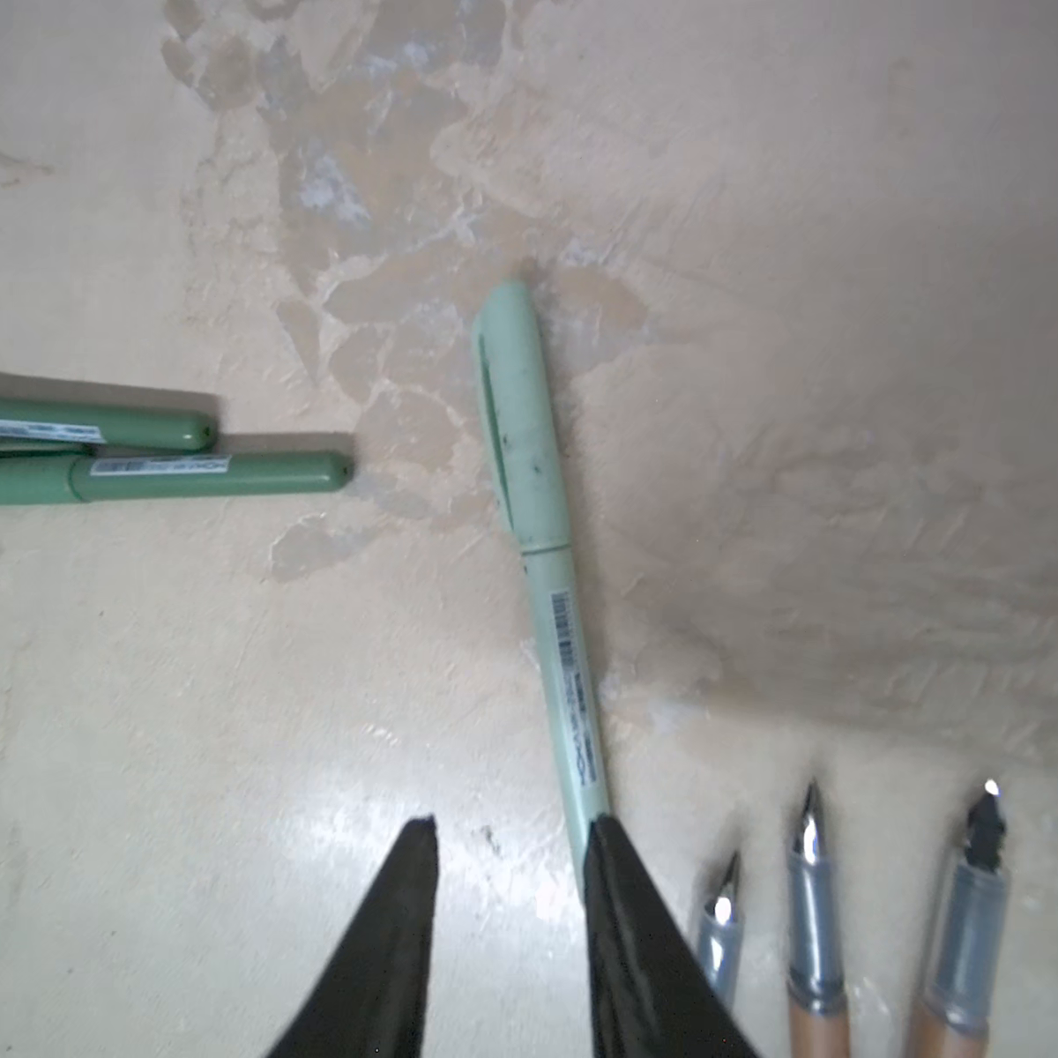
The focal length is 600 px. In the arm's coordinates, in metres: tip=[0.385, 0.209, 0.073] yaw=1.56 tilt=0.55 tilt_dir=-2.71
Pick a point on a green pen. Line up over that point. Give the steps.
Green pen: pixel (517, 420)
Spot straight below the gripper: (554, 761)
Gap right in the image ≈ -0.007 m
Gap up in the image ≈ 0.073 m
Image right, in the arm's axes = (cos(yaw), sin(yaw)) = (cos(1.56), sin(1.56)) = (0.011, 1.000)
Image up, in the arm's axes = (-sin(yaw), cos(yaw)) = (-1.000, 0.011)
Move = gap right · image right + gap up · image up = -0.007 · (0.011, 1.000) + 0.073 · (-1.000, 0.011) = (-0.073, -0.006) m
New position = tip + move = (0.385, 0.209) + (-0.073, -0.006) = (0.312, 0.203) m
Distance to move = √((-0.073)² + (-0.006)²) = 0.073 m
Lined up before the move (within 0.02 m)? 0.073 ≥ 0.02, so no
